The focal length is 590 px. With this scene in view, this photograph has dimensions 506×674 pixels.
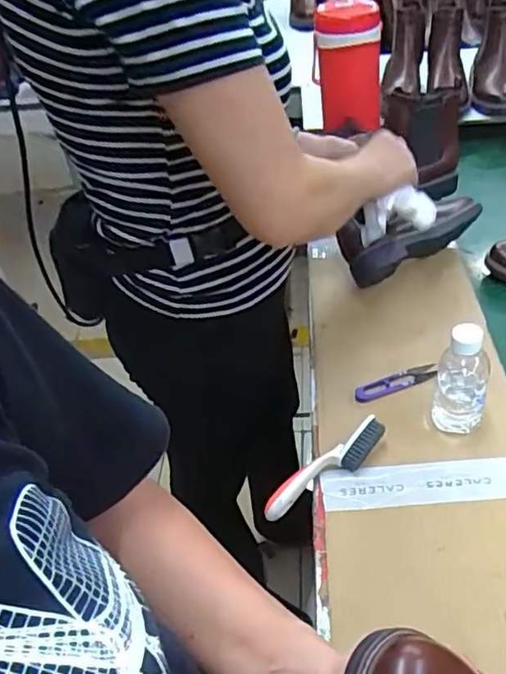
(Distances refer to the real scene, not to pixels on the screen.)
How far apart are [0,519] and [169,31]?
42.5cm

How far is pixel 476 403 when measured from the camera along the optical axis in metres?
0.638

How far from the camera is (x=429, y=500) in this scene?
61.2cm

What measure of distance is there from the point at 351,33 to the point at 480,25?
0.863 metres

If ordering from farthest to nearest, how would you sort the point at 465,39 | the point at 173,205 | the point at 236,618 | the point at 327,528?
the point at 465,39 > the point at 173,205 > the point at 327,528 > the point at 236,618

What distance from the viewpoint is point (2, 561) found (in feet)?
0.706

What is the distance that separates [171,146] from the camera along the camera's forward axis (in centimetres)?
63.5

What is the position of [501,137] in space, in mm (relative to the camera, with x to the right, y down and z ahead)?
(541, -411, 1351)

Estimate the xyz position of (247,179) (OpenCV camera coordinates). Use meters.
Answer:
(-0.001, -0.136, 0.605)

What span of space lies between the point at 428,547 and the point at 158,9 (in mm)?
509

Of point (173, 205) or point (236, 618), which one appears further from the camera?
point (173, 205)

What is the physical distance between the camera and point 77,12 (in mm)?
550

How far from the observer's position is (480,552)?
0.535 meters

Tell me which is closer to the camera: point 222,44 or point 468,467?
point 222,44

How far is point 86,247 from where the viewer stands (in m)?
0.810

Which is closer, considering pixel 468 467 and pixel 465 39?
pixel 468 467

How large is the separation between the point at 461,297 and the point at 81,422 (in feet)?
2.183

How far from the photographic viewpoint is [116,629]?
230 mm

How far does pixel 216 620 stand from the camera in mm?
355

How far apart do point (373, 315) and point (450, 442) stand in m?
0.265

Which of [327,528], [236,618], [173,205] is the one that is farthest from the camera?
[173,205]

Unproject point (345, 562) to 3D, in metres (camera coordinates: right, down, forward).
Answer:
(0.092, 0.228, 0.559)

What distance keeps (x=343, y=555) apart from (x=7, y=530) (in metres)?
0.416
